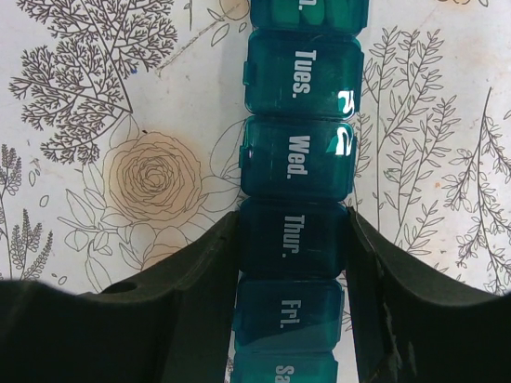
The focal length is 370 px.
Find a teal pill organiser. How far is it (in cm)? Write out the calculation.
Pixel: (299, 74)
Opposite edges: (244, 71), (360, 80)
Span in the image = sqrt((360 - 244)**2 + (80 - 71)**2) = 116 px
True span ~ 4.0 cm
Depth = focal length * true span / span in the image = 370 * 4.0 / 116 = 12.8 cm
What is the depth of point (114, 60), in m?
0.14
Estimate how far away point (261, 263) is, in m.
0.13
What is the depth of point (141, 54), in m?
0.14
